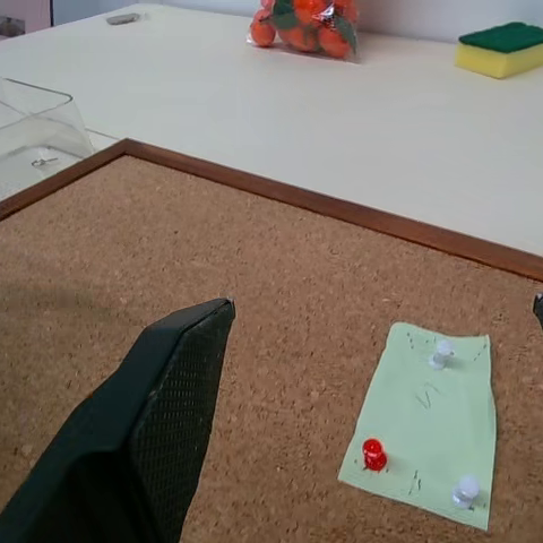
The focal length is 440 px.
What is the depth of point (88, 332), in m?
0.202
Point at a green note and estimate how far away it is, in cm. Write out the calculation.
Position in the image: (424, 423)
Opposite edges: (366, 393), (496, 437)
Size in pixels = √((496 - 366)² + (437 - 393)²) = 137 px
Physical size ≈ 4.9 cm
Distance = focal length · physical size / size in pixels = 440 · 4.9 / 137 = 15.7 cm
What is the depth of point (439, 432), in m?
0.159
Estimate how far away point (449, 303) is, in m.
0.209
